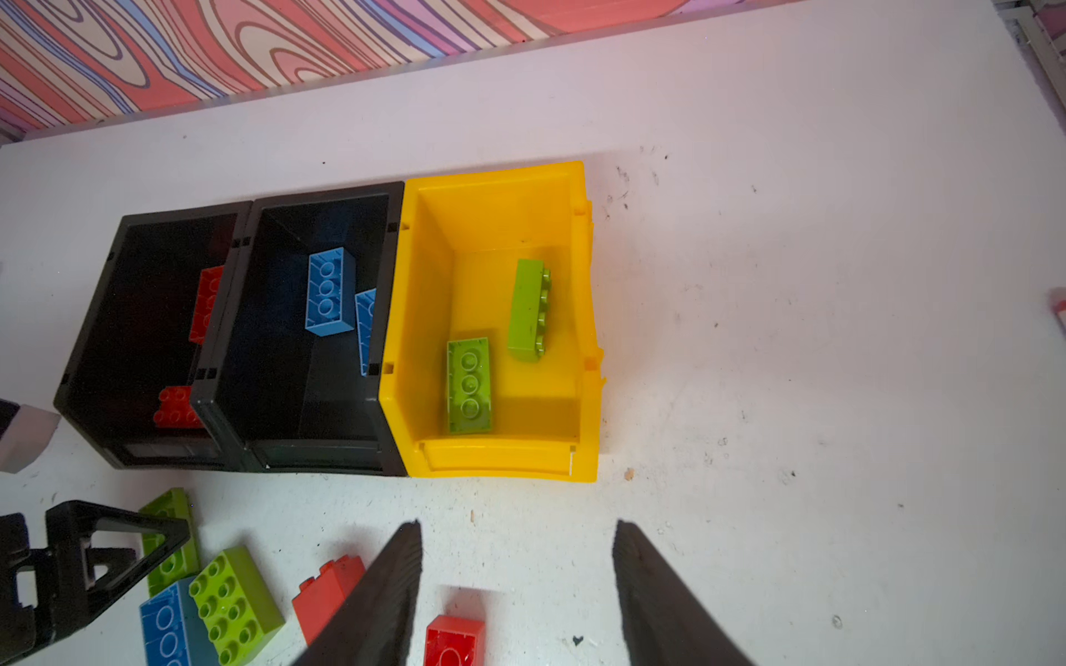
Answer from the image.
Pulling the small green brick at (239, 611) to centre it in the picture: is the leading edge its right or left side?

right

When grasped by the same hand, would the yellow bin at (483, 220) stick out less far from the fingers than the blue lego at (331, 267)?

no

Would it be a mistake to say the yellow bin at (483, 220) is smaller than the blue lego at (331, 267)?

yes

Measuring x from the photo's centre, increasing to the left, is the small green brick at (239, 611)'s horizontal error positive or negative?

positive

